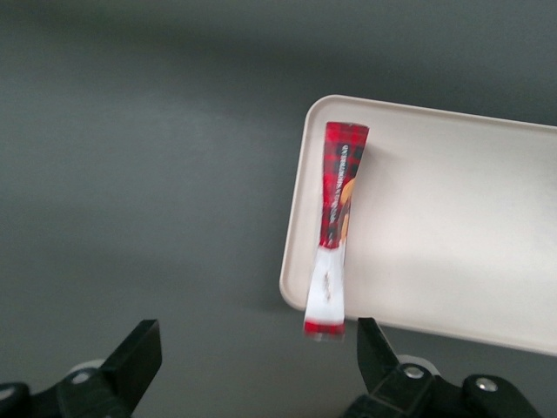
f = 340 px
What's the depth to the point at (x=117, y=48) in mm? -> In camera coordinates, the point at (x=117, y=48) has a depth of 427 millimeters.
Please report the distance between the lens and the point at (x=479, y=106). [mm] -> The point at (x=479, y=106) lies at roughly 397 millimeters from the camera.
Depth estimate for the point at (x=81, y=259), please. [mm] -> Relative to the camera, the point at (x=81, y=259) sits at a depth of 453 millimeters.
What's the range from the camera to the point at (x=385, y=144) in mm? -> In this image, the depth of the point at (x=385, y=144) is roughly 408 millimeters.
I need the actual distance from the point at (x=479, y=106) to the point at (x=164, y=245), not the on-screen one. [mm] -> The point at (x=479, y=106) and the point at (x=164, y=245) are 425 millimeters apart.
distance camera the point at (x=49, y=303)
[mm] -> Seen from the camera, the point at (x=49, y=303) lies at a depth of 462 millimeters.
